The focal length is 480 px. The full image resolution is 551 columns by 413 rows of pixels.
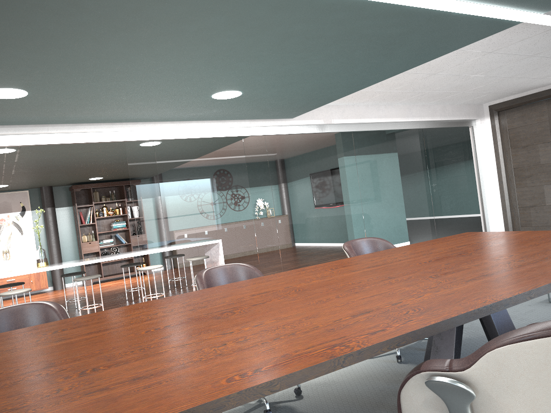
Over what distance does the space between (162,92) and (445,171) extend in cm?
462

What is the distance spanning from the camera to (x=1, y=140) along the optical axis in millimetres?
4029

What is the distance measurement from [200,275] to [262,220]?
8.38ft

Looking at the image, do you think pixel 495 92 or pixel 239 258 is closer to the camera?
pixel 239 258

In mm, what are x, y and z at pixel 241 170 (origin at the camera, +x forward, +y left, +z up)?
(5180, 365, 388)

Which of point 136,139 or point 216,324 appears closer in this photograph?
point 216,324

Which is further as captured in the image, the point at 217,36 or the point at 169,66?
the point at 169,66

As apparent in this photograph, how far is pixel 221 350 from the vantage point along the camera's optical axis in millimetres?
1298

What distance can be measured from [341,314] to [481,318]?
42.8 inches

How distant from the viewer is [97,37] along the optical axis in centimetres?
240

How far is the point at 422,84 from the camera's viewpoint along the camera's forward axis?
5.25 m

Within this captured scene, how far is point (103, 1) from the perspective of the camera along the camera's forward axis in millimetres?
2023

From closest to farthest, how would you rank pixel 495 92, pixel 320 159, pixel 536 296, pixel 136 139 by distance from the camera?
pixel 536 296 < pixel 136 139 < pixel 320 159 < pixel 495 92

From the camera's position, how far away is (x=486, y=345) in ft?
3.48

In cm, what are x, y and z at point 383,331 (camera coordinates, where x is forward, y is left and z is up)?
(128, -29, -33)

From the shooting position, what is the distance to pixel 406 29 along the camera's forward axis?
114 inches

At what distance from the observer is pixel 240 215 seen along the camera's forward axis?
5.14 metres

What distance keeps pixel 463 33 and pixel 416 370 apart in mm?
2594

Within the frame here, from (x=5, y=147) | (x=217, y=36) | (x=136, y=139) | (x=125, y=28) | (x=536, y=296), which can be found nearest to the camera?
(x=536, y=296)

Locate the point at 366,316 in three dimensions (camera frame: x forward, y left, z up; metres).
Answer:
(1.46, -0.28, -0.34)

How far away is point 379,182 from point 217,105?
273 centimetres

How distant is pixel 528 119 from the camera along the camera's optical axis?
21.9 feet

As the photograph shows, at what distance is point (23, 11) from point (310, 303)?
170cm
